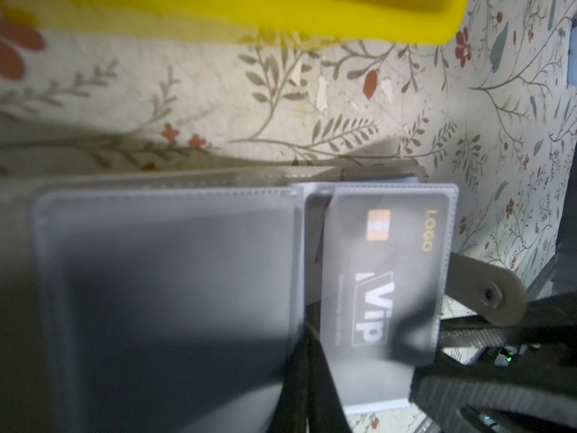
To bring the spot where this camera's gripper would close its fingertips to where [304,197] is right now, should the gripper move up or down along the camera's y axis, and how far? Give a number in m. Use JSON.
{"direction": "up", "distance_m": 0.057}

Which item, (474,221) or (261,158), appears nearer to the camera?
(261,158)

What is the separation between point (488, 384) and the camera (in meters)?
0.073

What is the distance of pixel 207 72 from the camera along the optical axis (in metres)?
0.066

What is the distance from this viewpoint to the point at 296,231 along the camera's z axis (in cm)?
7.6

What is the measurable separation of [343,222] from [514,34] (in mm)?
199

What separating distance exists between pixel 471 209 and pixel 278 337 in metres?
0.169

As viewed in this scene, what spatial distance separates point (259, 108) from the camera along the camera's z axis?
0.245 ft

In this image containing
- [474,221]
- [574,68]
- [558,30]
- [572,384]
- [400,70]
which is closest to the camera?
[572,384]

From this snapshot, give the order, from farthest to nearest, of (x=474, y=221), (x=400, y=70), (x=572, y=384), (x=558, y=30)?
(x=558, y=30)
(x=474, y=221)
(x=400, y=70)
(x=572, y=384)

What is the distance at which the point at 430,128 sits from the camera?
12.4 centimetres

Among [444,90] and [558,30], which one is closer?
[444,90]

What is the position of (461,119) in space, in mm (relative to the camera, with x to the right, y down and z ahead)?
(105, -55, 138)

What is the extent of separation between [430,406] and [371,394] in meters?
0.024

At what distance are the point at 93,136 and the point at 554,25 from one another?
34.1 centimetres

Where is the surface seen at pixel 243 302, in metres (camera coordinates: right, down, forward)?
(-0.013, 0.023, 0.071)

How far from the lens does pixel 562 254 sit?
1.304ft

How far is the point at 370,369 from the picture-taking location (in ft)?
0.323

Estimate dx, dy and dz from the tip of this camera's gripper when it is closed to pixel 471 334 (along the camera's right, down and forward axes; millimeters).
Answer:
(70, -5, 2)

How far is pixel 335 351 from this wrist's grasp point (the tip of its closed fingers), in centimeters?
1.3

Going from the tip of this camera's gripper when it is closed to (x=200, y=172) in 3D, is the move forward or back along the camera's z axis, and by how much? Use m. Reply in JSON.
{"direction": "back", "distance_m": 0.025}

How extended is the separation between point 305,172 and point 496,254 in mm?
234

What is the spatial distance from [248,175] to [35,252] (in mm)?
49

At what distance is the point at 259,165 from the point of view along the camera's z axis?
0.078 m

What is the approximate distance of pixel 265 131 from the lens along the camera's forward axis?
0.077 m

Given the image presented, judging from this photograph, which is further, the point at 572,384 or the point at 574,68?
the point at 574,68

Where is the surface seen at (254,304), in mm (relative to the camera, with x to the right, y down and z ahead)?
(-10, 24, 73)
